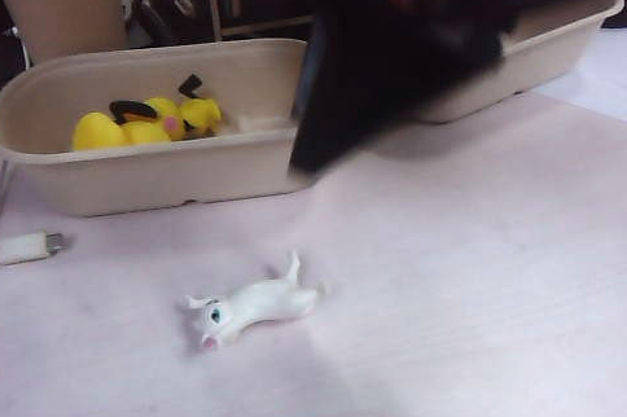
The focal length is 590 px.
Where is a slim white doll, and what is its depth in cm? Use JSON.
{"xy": [254, 303], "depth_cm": 26.0}
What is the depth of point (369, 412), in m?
0.220
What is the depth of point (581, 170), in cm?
33.1
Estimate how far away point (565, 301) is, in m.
0.259
